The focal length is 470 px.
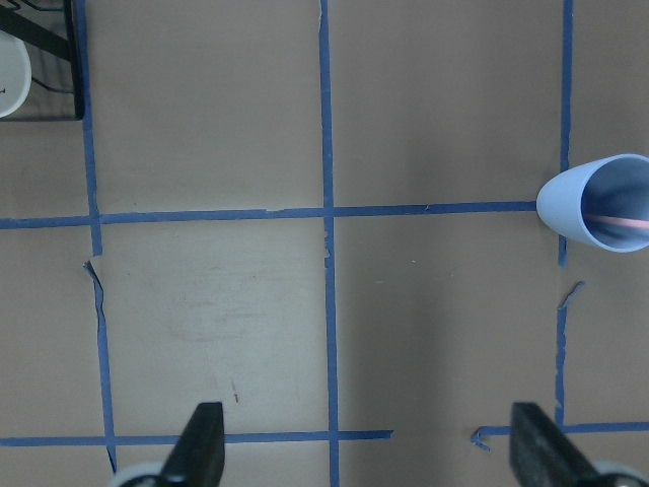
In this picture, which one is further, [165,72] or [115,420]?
[115,420]

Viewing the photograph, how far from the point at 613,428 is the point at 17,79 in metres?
0.671

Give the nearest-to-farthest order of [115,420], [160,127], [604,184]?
1. [604,184]
2. [160,127]
3. [115,420]

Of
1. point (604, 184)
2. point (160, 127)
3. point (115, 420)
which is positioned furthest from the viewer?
point (115, 420)

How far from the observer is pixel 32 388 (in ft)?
1.664

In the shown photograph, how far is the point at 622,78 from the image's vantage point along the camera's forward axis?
468 millimetres

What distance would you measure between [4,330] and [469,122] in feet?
1.737

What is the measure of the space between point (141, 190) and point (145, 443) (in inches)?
10.75

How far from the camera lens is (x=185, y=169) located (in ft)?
1.580

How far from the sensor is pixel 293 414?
509 millimetres

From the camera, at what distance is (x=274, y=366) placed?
0.503m

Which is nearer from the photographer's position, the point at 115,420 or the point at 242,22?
the point at 242,22

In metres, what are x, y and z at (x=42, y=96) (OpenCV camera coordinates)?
(-0.289, -0.144, 0.468)

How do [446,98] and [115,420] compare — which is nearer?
[446,98]

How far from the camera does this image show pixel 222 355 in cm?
50.3

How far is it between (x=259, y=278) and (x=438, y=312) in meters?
0.190

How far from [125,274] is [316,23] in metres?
0.320

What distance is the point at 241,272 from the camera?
19.41 inches

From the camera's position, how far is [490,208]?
1.585 ft

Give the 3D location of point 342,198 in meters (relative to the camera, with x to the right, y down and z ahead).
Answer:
(0.009, -0.045, 0.484)

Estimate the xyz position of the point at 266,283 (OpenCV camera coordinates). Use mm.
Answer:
(-70, 43, 494)

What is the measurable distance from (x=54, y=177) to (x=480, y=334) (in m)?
0.467

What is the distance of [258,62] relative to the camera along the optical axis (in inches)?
18.43
